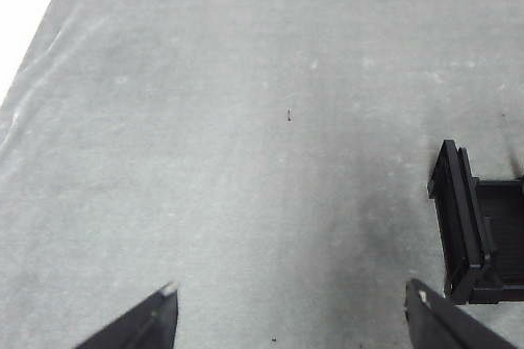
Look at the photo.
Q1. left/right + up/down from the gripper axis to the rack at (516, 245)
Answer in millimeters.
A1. right: 200; down: 132

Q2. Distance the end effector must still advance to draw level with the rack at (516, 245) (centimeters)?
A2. 27.8

